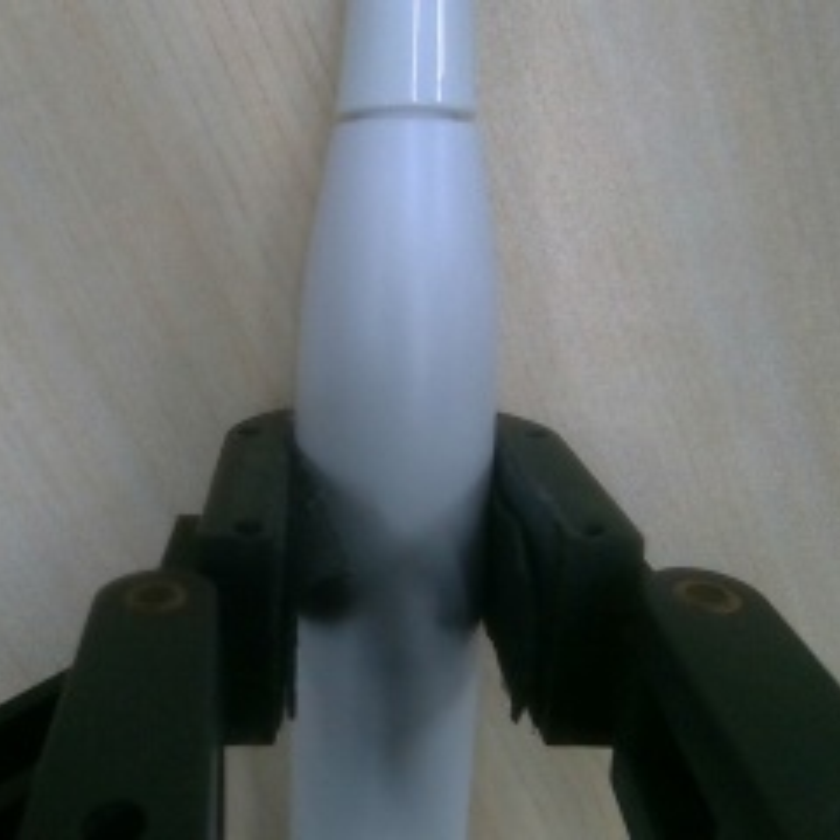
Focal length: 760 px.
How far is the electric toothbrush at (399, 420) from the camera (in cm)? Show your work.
True size ~ 2.2 cm
Edges: (295, 419), (491, 421)
Size in the image = sqrt((491 - 295)**2 + (421 - 419)**2) = 196 px
Depth = focal length * true size / size in the image = 760 * 2.2 / 196 = 8.5 cm
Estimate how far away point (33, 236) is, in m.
0.10
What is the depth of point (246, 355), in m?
0.10
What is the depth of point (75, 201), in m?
0.10
